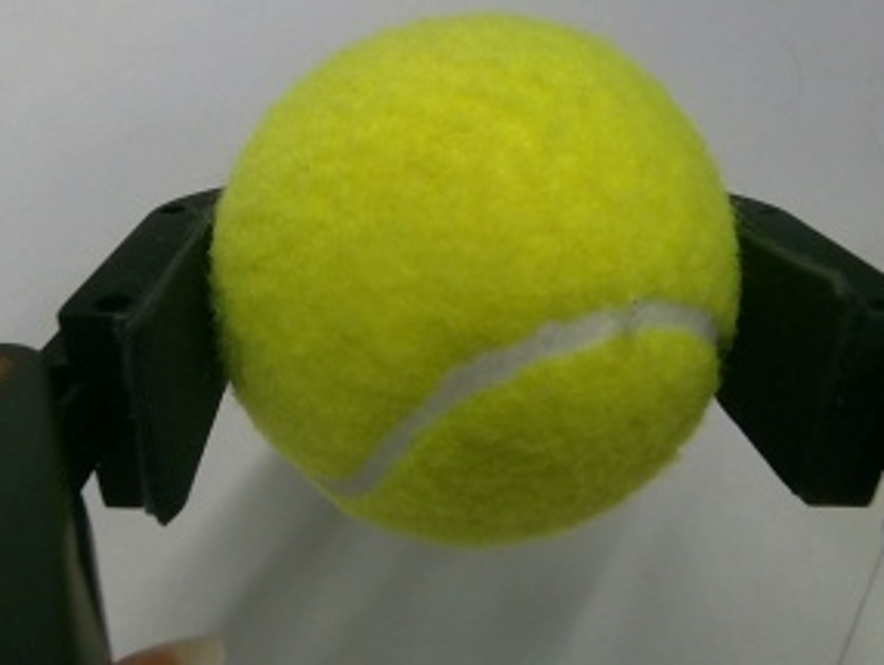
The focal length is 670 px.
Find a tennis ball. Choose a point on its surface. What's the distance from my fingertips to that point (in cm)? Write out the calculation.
Where the fingertips would meet: at (446, 265), depth ≈ 10.8 cm
Tennis ball: at (477, 276), depth ≈ 6.6 cm
Forward = object depth - fingertip depth = 6.6 - 10.8 = -4.2 cm
Right of the fingertips ≈ 0.1 cm
Down from the fingertips ≈ 0.3 cm
Straight-line distance = √(forward² + right² + down²) = √((-4.2)² + 0.1² + 0.3²) = 4.2 cm
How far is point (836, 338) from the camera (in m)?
0.078
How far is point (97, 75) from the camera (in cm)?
18.5
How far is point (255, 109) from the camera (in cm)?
18.5
